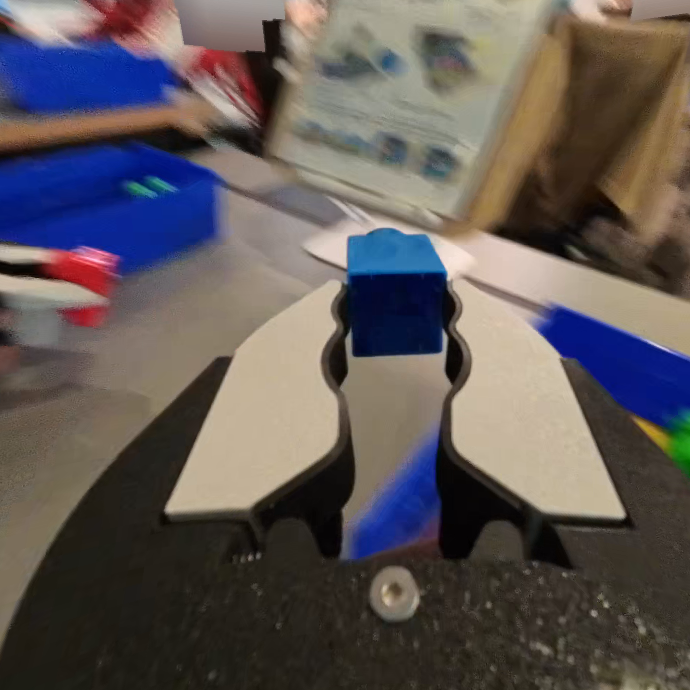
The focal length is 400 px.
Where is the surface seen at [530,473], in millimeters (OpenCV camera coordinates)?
(32, 21, 66)

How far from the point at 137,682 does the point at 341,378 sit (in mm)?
69

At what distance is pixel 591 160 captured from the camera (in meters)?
1.322

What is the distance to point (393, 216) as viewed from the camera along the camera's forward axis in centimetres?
46.8

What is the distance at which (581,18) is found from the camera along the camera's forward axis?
1117mm

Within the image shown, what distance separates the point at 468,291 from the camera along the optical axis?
4.45 inches

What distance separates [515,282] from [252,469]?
58.2cm

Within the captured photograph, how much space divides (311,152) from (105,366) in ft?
1.141

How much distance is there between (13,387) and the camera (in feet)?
1.426

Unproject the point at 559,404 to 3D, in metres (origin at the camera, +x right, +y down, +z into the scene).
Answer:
(0.044, 0.012, 0.077)

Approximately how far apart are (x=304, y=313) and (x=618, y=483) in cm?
7.8

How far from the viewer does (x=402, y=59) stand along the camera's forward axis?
1.478 feet

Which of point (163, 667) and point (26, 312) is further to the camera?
point (26, 312)

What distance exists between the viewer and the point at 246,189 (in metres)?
0.824

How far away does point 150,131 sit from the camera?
1027 mm

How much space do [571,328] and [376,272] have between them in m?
0.313

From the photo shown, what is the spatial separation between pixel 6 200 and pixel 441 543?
0.699 m

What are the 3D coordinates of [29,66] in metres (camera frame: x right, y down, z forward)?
(-0.548, -0.502, 0.771)

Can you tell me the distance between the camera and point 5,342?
1.273 ft

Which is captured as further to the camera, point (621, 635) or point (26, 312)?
point (26, 312)
